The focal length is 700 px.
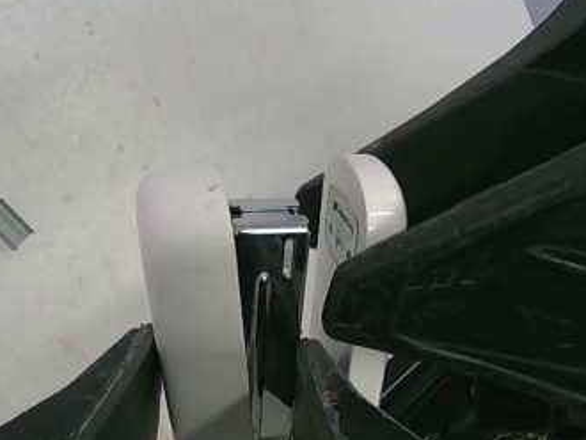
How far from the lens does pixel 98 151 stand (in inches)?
14.92

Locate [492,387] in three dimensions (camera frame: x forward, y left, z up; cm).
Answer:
(50.9, -14.5, -12.2)

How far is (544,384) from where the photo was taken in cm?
12.5

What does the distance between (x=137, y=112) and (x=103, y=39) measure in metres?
0.044

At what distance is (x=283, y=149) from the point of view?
0.458m

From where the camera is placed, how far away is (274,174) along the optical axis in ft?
1.479

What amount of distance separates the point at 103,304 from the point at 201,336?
257 millimetres

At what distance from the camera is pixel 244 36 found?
453 millimetres

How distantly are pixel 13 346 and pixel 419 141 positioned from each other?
25.2 cm

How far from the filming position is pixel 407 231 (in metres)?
0.125

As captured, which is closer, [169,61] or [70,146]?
[70,146]

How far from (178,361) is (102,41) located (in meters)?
0.305

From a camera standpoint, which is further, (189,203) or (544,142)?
(544,142)

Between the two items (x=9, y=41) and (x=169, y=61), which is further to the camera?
(x=169, y=61)

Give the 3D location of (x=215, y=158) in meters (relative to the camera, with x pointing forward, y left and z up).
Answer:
(0.425, 0.047, 0.037)

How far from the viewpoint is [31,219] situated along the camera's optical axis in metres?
0.350

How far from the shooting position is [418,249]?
0.386 feet

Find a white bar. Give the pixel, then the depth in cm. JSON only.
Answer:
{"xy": [187, 263], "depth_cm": 12.0}
